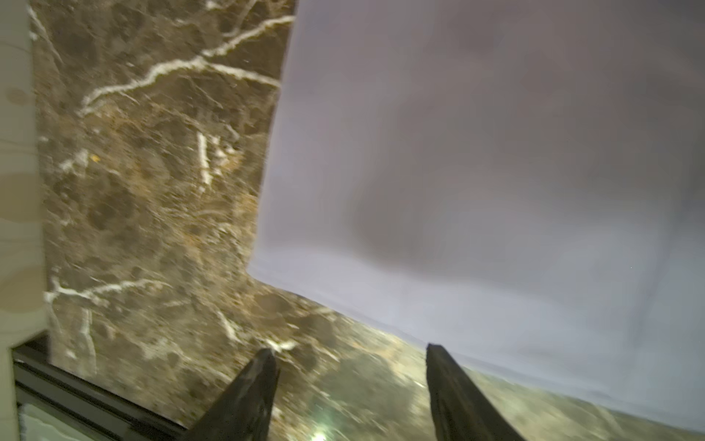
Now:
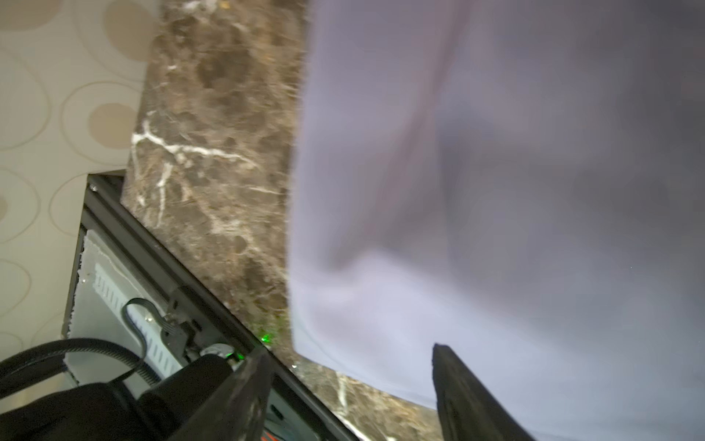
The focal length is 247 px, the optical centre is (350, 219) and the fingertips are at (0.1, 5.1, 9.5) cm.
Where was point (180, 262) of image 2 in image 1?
[126, 399]
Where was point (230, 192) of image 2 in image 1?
[150, 315]
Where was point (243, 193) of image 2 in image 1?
[162, 312]
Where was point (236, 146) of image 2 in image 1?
[143, 273]
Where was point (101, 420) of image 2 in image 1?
out of view
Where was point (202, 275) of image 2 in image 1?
[150, 403]
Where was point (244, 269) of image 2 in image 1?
[185, 382]
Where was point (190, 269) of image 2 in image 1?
[137, 402]
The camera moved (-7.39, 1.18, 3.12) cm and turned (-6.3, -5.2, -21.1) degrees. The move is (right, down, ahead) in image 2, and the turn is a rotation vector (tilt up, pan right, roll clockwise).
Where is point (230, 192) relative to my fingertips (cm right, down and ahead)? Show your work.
Match in image 1: (150, 315)
Lens distortion: small
With the camera's turn undone = (150, 315) rotated by (6.3, 5.2, 21.1) degrees = (173, 213)
Shift in x = 173 − 230 = -57 px
Pixels from centre = 173 − 350 = -177 px
Depth = (focal length × move right − pixels from centre × move ahead) ÷ shift = (247 × (-7.39) − (-177) × 3.12) ÷ (-57) = (-1825.33 − (-552.24)) ÷ (-57) = -1273.09 ÷ (-57) = 22.3 cm
Right of the camera ≈ -10.8 cm
Down from the camera ≈ -2.3 cm
From the fingertips = (right, down, depth) − fingertips = (-10.8, -2.3, 22.3) − (0.1, 5.1, 9.5) = (-10.9, -7.4, 12.8) cm
Between the fingers? no
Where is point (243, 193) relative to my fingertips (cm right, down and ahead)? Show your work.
Match in image 1: (162, 312)
Lens distortion: small
With the camera's turn undone = (162, 312) rotated by (6.3, 5.2, 21.1) degrees = (184, 215)
Shift in x = 184 − 243 = -59 px
Pixels from centre = 184 − 350 = -166 px
Depth = (focal length × move right − pixels from centre × move ahead) ÷ shift = (247 × (-7.39) − (-166) × 3.12) ÷ (-59) = (-1825.33 − (-517.92)) ÷ (-59) = -1307.41 ÷ (-59) = 22.2 cm
Right of the camera ≈ -9.6 cm
Down from the camera ≈ -2.1 cm
From the fingertips = (right, down, depth) − fingertips = (-9.6, -2.1, 22.2) − (0.1, 5.1, 9.5) = (-9.7, -7.2, 12.7) cm
Between the fingers? no
